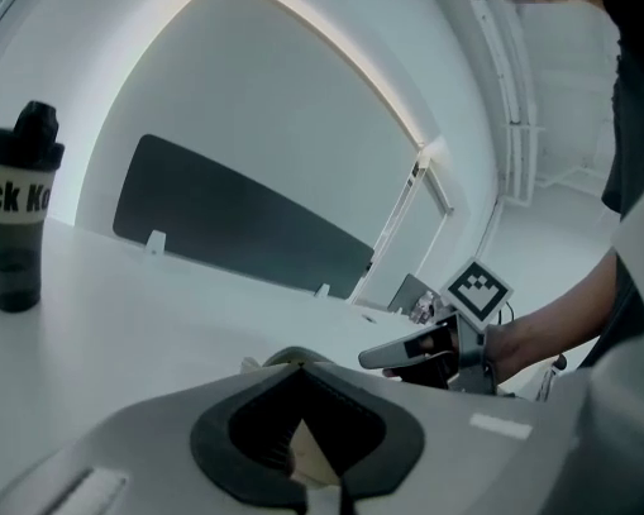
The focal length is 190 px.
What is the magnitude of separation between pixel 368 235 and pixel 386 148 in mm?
459

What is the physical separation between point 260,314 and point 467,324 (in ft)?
1.14

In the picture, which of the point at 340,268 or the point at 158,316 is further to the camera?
the point at 340,268

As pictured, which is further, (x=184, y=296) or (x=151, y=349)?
(x=184, y=296)

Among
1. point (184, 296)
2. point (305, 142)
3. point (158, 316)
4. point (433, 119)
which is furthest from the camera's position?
point (433, 119)

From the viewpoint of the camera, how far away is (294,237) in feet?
1.78

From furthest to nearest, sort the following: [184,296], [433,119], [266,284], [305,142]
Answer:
[433,119]
[305,142]
[266,284]
[184,296]

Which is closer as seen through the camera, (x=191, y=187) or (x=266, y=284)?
(x=191, y=187)

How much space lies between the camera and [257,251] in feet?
1.63

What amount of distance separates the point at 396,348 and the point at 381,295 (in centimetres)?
126.3

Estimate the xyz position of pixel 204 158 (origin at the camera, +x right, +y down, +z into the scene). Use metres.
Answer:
(-0.251, -0.222, 0.352)

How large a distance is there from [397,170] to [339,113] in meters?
0.47

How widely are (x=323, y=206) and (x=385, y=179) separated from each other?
41.0cm

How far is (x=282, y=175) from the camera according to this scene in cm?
65.1

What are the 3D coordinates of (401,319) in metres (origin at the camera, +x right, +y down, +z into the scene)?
(0.465, 0.351, 1.035)

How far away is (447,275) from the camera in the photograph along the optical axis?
1620mm

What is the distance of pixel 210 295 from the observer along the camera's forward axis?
1.093 feet

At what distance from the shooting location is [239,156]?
545mm

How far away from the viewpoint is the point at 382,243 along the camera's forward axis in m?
1.23

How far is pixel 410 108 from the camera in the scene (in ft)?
2.68

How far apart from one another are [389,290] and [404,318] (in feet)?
1.20

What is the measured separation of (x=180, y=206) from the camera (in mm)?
356

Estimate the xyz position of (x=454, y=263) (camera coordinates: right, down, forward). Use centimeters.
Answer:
(127.8, 4.2, 166.5)
